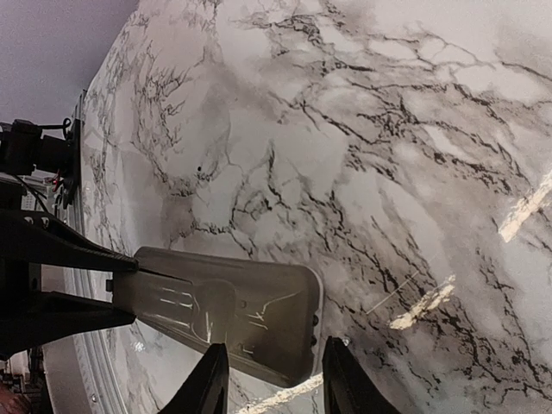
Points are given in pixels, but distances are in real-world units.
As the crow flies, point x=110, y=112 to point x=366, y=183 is 14.0 inches.
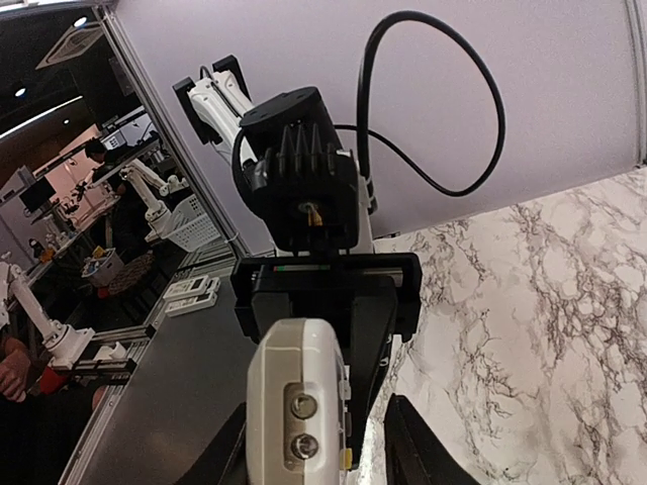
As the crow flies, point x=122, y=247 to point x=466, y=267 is 114.3 inches.
